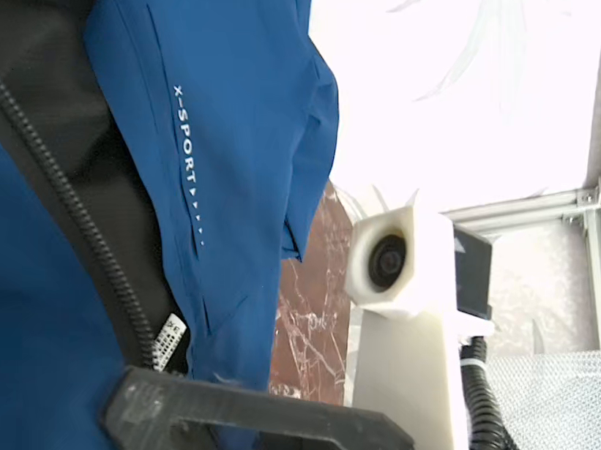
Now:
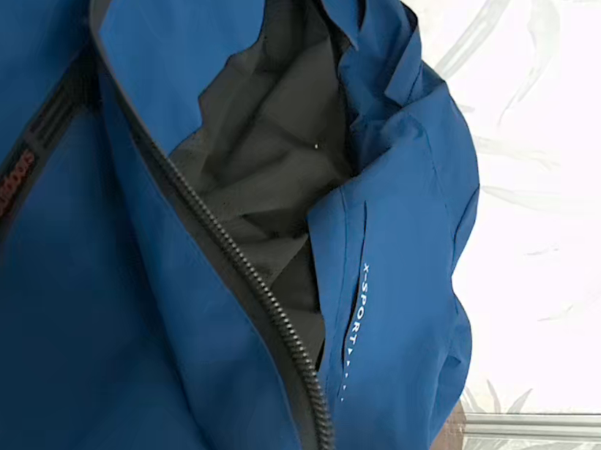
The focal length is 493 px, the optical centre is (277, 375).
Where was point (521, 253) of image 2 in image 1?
[380, 12]
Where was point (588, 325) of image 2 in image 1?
[465, 99]
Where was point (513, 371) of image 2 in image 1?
[396, 170]
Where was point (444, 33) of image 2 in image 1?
out of view
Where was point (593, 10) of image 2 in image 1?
out of view
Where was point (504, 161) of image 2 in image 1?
out of view
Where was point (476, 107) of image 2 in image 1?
out of view
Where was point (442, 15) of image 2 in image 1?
out of view
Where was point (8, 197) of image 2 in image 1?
out of view
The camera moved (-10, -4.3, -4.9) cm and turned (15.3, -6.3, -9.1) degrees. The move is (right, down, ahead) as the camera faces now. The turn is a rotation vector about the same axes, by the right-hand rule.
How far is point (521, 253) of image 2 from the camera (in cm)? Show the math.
Same point in image 1: (380, 12)
Lens distortion: small, but non-square pixels can throw off triangulation
Estimated depth ≈ 65.7 cm
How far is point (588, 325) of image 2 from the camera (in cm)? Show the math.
Same point in image 1: (465, 99)
Lens distortion: small, but non-square pixels can throw off triangulation
Estimated depth ≈ 71.6 cm
